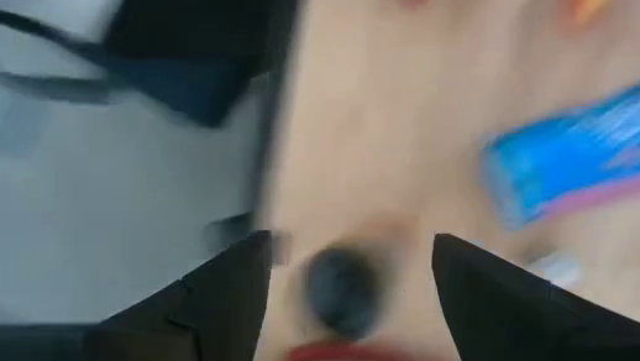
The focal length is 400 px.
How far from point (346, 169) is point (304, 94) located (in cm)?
6.5

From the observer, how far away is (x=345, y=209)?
0.969 ft

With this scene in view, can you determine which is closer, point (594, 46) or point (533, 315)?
point (533, 315)

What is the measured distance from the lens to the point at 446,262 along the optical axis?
96 mm

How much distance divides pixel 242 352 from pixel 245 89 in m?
0.262

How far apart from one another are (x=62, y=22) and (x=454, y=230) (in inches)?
15.82

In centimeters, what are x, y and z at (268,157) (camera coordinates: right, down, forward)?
(-4.0, -1.8, 31.3)

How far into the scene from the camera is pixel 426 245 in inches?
10.95

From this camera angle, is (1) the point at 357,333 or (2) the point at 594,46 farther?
(1) the point at 357,333

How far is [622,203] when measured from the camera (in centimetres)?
24.1

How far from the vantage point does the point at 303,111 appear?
0.993 feet

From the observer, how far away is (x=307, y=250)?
306mm

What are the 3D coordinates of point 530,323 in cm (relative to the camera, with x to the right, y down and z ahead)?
(3.4, 2.3, 6.4)

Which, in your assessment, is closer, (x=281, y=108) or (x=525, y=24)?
(x=525, y=24)

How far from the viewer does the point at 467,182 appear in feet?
0.880

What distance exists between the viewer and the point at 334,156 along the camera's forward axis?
11.67 inches

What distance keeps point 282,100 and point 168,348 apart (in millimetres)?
269
